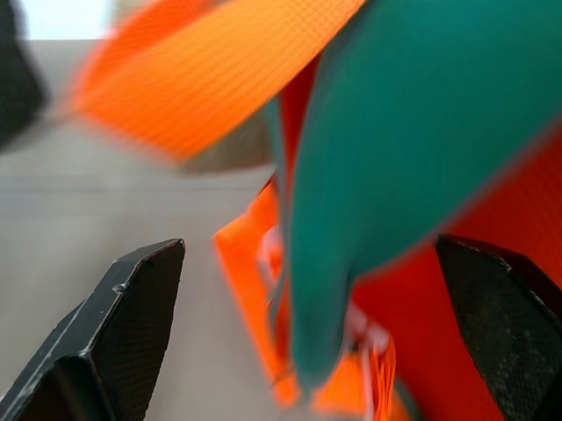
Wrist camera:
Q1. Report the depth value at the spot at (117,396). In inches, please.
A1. About 2.5 inches.

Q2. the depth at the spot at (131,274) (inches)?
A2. 2.8 inches, roughly.

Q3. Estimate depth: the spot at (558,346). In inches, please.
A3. About 2.4 inches from the camera.

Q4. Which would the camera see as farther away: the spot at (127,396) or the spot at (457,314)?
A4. The spot at (457,314) is deeper.

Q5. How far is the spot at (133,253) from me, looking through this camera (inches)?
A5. 3.2 inches from the camera.

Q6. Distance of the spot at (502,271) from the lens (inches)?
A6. Roughly 2.9 inches.

